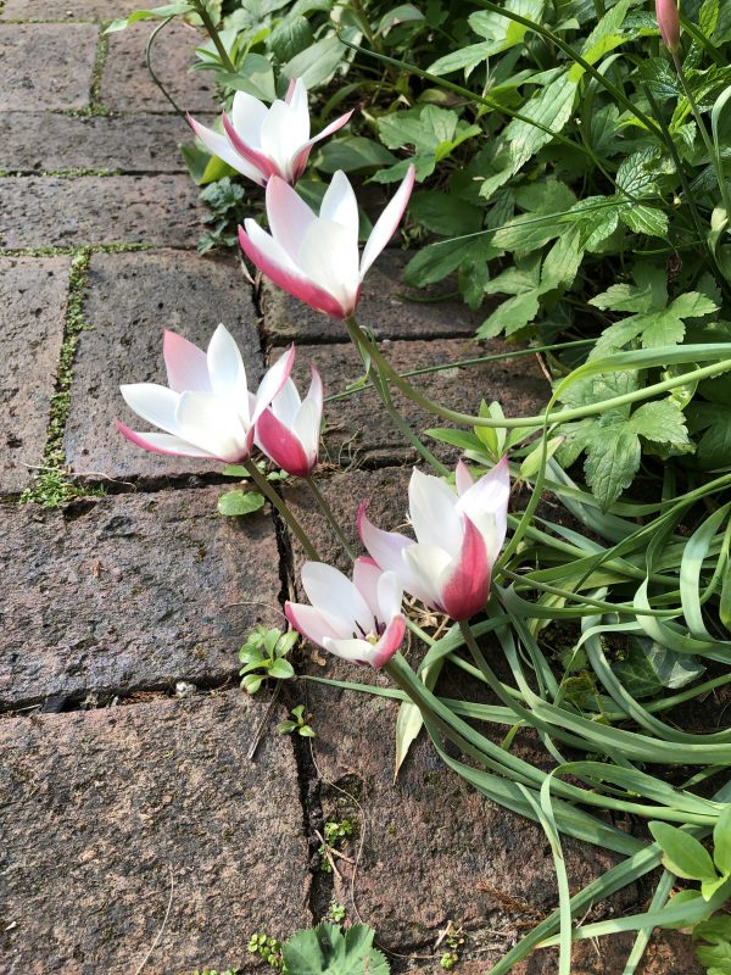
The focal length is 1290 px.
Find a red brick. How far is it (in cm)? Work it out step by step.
Pixel: (138, 349)
Edge pixels: (84, 471), (194, 254)
Size in the image = √((194 − 84)² + (471 − 254)²) = 243 px
Actual size ≈ 14.6 cm
Distance from the camera = focal length × actual size / size in the image = 1290 × 14.6 / 243 = 77.5 cm
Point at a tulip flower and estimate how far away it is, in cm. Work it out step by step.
Pixel: (319, 243)
Edge pixels: (250, 260), (402, 215)
Size in the image = √((402 − 250)² + (260 − 215)²) = 159 px
Actual size ≈ 5.9 cm
Distance from the camera = focal length × actual size / size in the image = 1290 × 5.9 / 159 = 47.9 cm
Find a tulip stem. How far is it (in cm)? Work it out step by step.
Pixel: (386, 395)
Edge pixels: (345, 319), (442, 475)
Size in the image = √((442 − 345)² + (475 − 319)²) = 184 px
Actual size ≈ 7.9 cm
Distance from the camera = focal length × actual size / size in the image = 1290 × 7.9 / 184 = 55.4 cm
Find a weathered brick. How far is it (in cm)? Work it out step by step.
Pixel: (446, 388)
Edge pixels: (327, 407), (541, 375)
Size in the image = √((541 − 327)² + (407 − 375)²) = 216 px
Actual size ≈ 12.3 cm
Distance from the camera = focal length × actual size / size in the image = 1290 × 12.3 / 216 = 73.5 cm
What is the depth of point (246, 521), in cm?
66.8
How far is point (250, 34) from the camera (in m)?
0.878
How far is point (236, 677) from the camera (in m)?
0.603
